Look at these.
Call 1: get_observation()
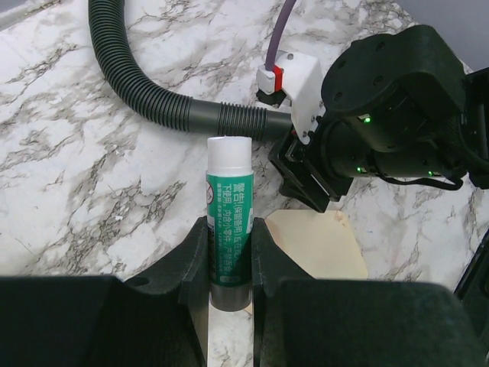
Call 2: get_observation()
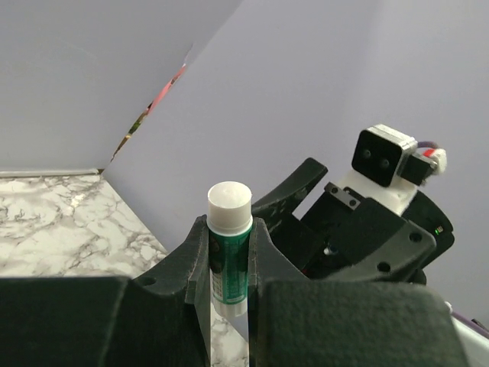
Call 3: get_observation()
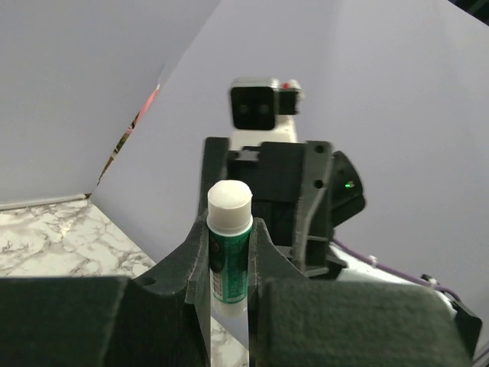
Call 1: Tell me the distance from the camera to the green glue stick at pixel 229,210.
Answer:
11.8 cm from the camera.
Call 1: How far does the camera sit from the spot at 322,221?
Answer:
The camera is 41.1 cm from the spot at 322,221.
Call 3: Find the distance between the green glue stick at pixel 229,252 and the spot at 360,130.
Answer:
Straight line: 67.0 cm.
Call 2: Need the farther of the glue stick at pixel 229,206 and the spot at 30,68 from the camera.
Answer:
Farther: the spot at 30,68
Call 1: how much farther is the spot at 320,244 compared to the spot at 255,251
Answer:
The spot at 320,244 sits 30.2 cm further back.
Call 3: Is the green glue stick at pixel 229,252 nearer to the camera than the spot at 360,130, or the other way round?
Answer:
The green glue stick at pixel 229,252 is in front.
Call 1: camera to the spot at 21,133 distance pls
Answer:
Depth: 37.1 cm.
